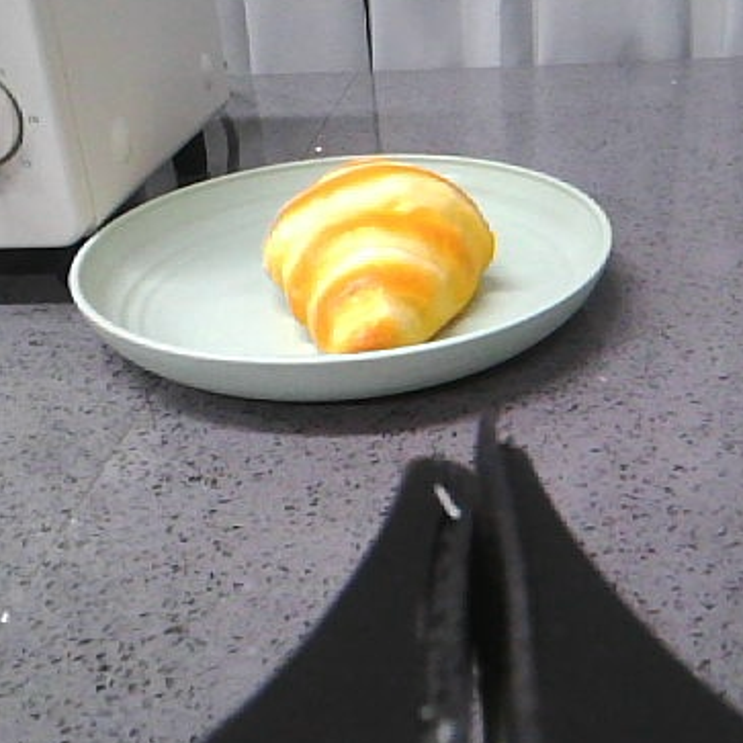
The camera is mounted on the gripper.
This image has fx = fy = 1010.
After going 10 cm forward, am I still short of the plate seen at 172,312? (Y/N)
Y
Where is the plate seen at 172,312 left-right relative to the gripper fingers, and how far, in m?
Roughly 0.107 m to the left for the plate seen at 172,312.
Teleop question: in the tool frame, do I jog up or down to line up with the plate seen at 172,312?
In the end effector's frame, the vertical direction toward the plate seen at 172,312 is down.
